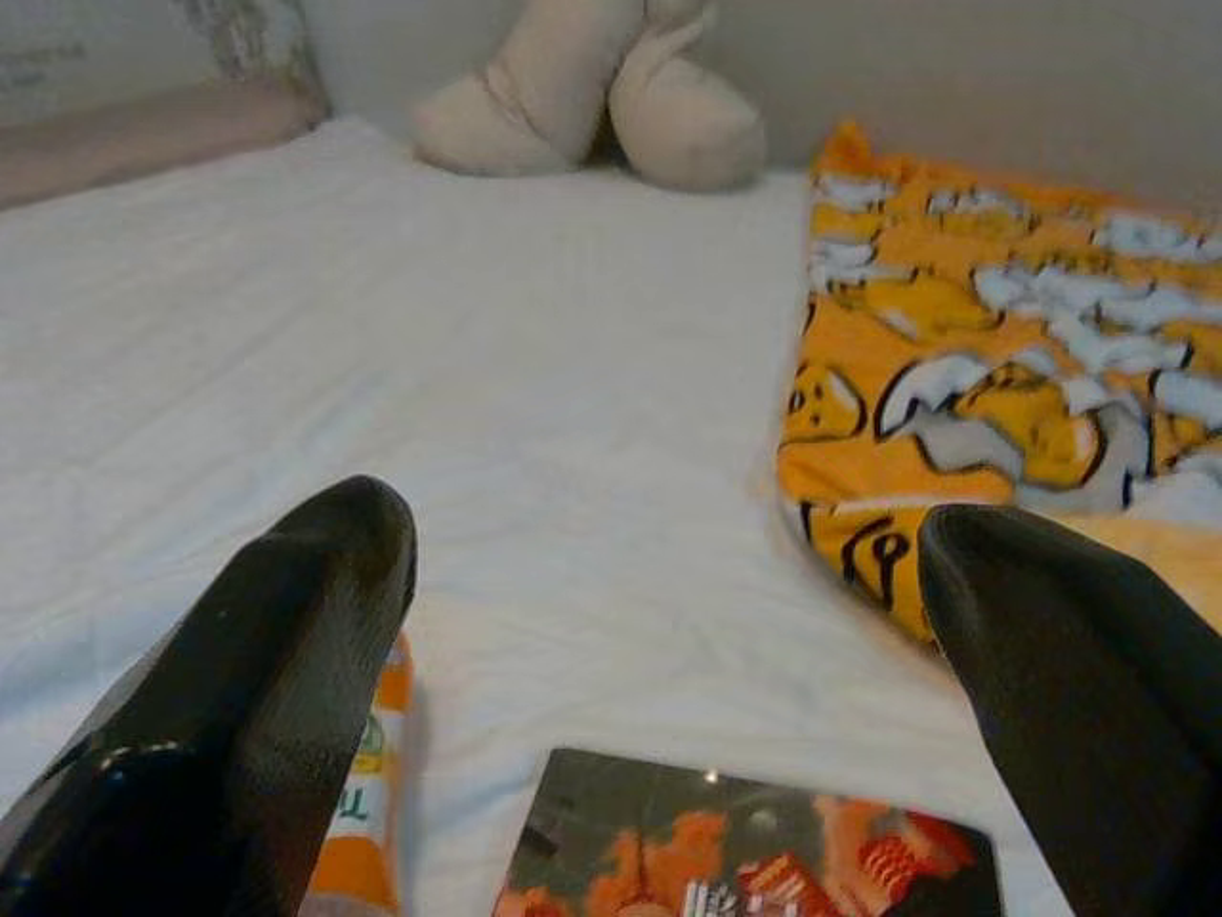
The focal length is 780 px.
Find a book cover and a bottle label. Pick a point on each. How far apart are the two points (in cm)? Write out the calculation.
Book cover: pixel (764, 862), depth ~ 23.2 cm
Bottle label: pixel (365, 812), depth ~ 21.7 cm
Gap across the image ~ 11.7 cm
Depth gap = 23.2 - 21.7 = 1.5 cm
Straight-line distance = sqrt(gap across the image**2 + depth gap**2) = sqrt(11.7**2 + 1.5**2) = 11.8 cm
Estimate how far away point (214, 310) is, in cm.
58.9
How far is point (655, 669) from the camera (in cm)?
31.6
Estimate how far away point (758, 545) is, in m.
0.388
